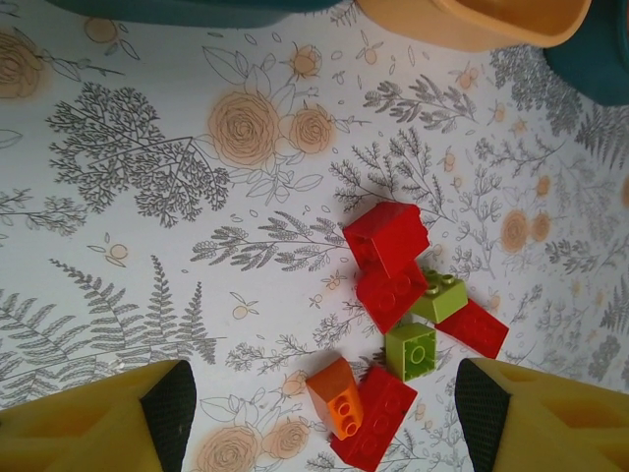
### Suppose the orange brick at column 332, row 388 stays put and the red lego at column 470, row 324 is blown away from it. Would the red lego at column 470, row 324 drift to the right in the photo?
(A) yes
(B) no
(A) yes

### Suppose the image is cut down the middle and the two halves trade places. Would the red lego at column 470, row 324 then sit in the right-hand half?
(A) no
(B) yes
(A) no

